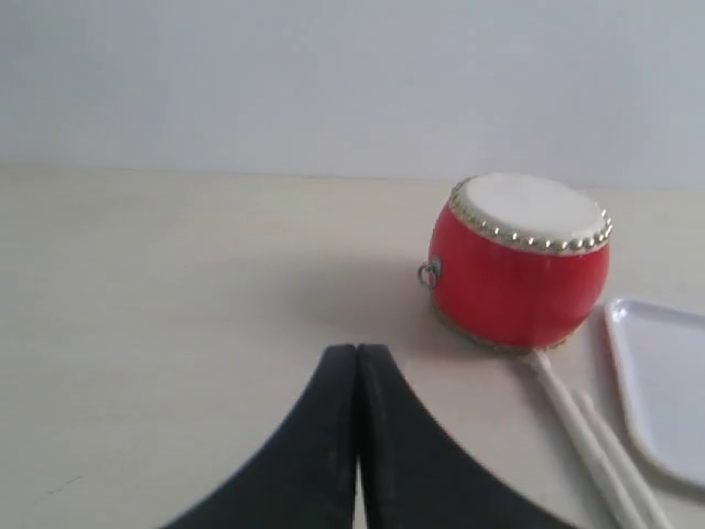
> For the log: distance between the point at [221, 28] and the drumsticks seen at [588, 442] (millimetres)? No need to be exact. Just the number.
517
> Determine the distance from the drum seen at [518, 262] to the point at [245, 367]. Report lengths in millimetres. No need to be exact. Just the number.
208
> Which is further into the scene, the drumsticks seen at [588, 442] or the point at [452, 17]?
point at [452, 17]
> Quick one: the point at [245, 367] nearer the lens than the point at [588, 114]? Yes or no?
yes
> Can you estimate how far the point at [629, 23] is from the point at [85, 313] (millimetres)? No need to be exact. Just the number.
636
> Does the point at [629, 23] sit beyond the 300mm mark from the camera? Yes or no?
yes
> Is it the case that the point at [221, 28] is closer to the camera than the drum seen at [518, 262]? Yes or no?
no
